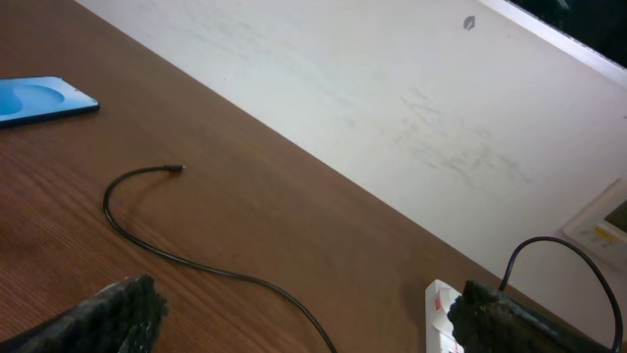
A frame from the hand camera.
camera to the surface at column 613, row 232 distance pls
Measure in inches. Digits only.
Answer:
20.5
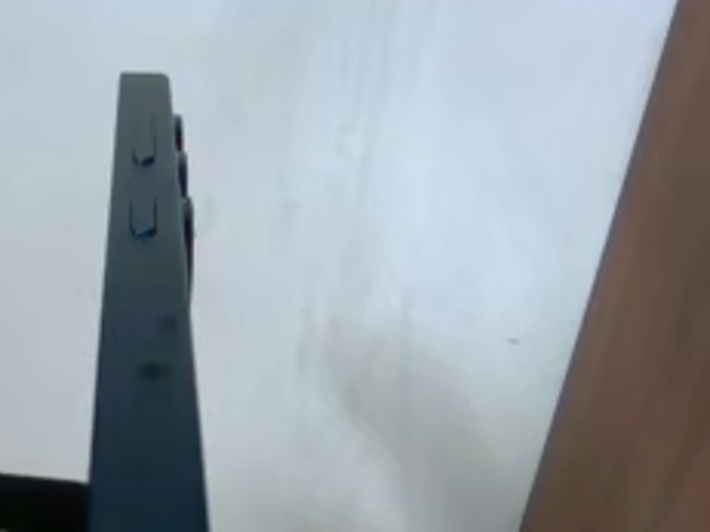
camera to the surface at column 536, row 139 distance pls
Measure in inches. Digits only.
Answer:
19.0
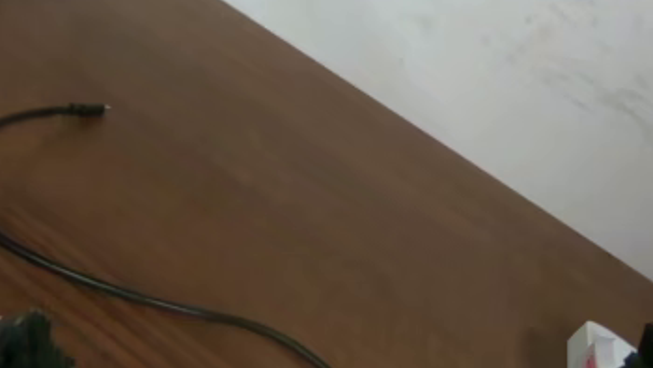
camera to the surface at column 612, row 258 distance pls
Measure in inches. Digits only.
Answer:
24.5
